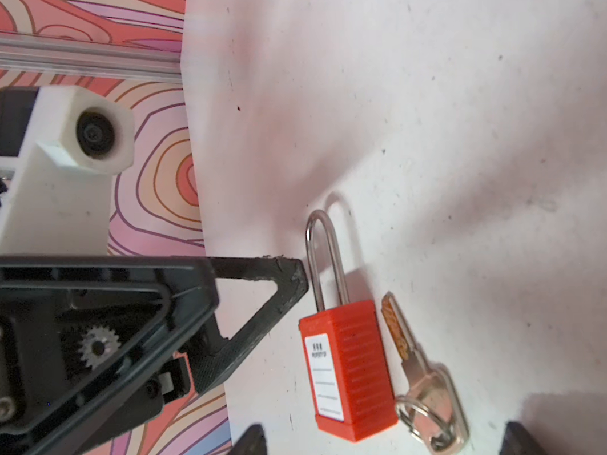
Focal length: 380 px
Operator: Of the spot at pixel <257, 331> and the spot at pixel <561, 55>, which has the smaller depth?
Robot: Closer: the spot at pixel <561, 55>
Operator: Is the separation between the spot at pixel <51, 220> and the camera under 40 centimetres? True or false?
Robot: True
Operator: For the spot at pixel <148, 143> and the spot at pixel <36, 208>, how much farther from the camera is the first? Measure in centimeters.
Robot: Roughly 51.2 centimetres farther from the camera.
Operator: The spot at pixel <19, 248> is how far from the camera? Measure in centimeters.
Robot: Looks like 18.2 centimetres.
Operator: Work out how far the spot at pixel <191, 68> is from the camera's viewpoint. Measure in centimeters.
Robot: About 55.1 centimetres from the camera.
